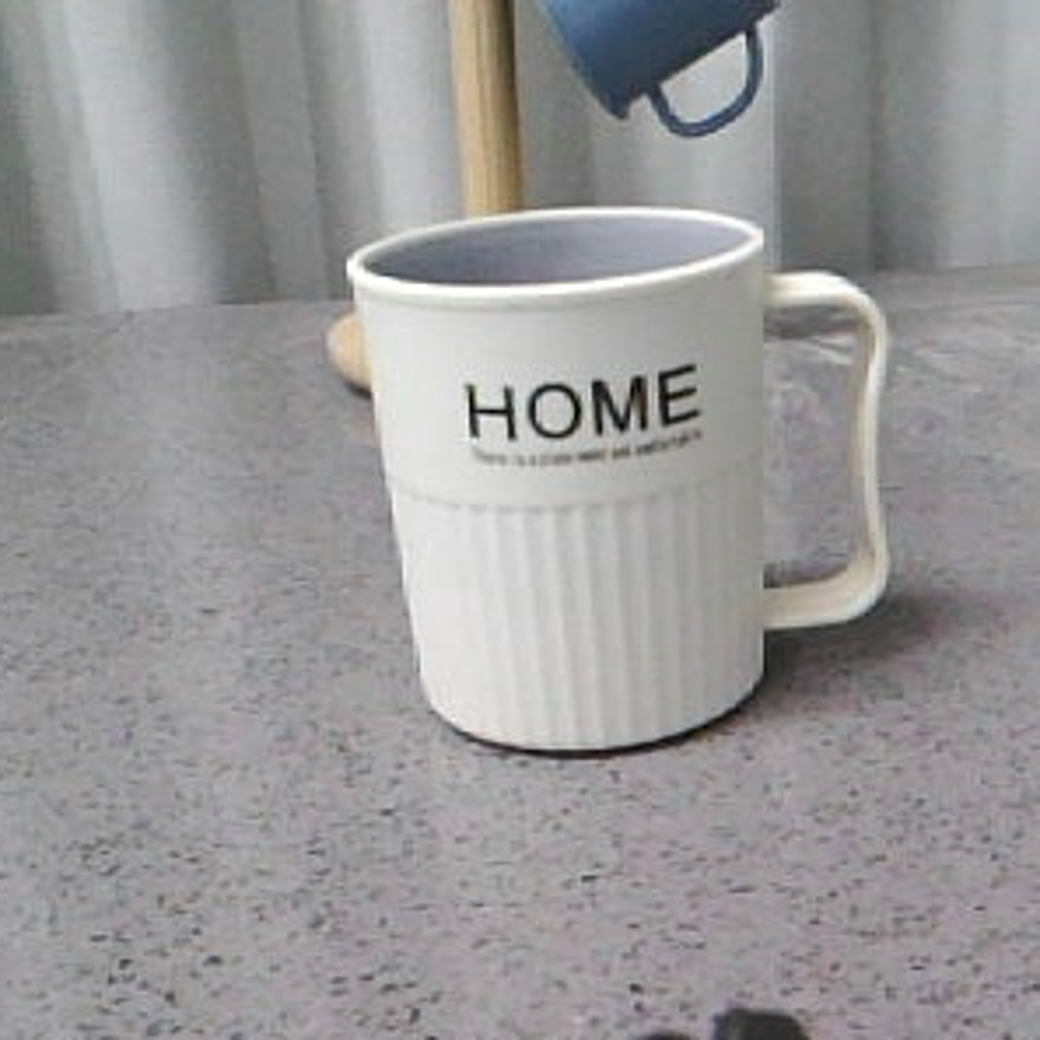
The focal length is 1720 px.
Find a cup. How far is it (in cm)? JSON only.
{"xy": [572, 397], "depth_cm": 31.6}
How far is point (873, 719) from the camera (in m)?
0.362
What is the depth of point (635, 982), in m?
0.281
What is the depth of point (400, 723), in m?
0.373
